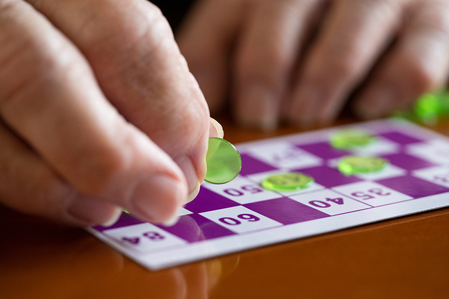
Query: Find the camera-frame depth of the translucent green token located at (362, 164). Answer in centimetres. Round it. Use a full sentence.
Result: Measured from the camera, the translucent green token located at (362, 164) is 25 centimetres away.
